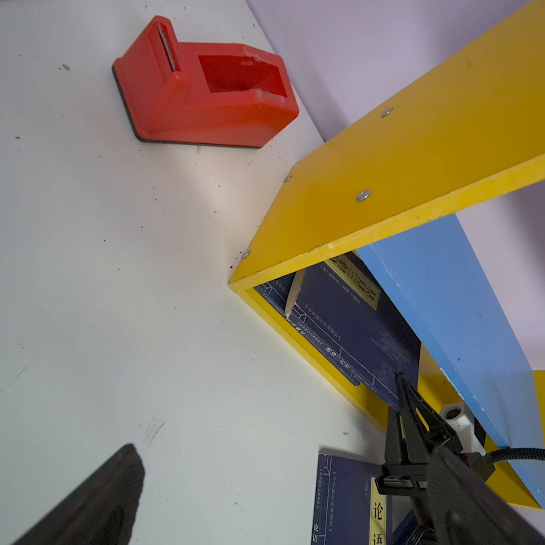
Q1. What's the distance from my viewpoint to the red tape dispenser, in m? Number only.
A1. 0.247

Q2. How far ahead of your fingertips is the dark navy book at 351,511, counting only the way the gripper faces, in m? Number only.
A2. 0.135

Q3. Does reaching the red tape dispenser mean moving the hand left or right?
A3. left

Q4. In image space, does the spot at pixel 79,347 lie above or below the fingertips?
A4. above

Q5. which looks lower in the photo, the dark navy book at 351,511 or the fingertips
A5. the dark navy book at 351,511

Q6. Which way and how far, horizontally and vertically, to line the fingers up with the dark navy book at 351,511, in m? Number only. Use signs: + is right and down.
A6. (0.075, 0.277)

